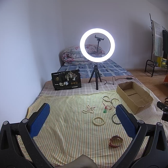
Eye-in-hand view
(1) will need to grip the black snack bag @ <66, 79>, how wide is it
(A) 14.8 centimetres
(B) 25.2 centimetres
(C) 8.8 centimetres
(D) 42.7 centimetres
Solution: (A)
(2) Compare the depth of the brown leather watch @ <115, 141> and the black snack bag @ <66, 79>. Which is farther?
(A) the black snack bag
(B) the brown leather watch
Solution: (A)
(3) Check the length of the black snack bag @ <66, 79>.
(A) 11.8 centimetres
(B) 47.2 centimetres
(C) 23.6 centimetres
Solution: (C)
